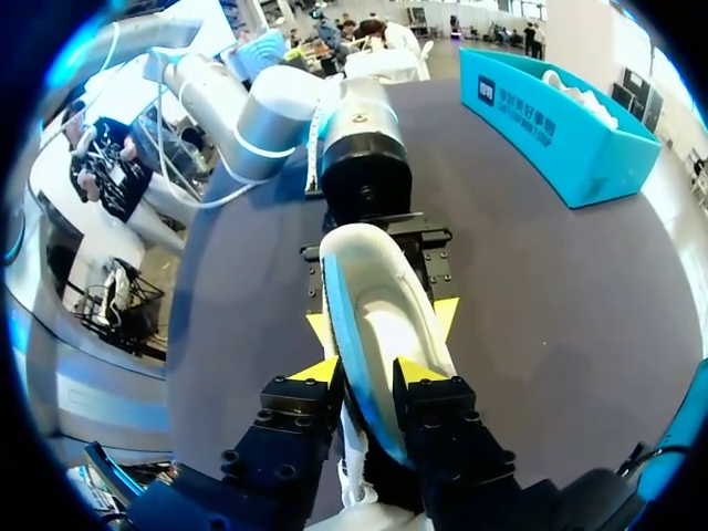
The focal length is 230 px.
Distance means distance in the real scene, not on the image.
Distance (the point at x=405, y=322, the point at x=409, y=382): 5.1 centimetres
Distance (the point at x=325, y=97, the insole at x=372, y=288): 24.0 centimetres
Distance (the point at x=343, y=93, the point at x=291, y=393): 31.6 centimetres
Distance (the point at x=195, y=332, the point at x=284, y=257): 17.7 centimetres
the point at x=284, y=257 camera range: 27.9 centimetres
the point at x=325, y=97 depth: 21.8 centimetres
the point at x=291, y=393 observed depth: 7.6 centimetres
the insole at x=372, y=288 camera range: 13.2 centimetres
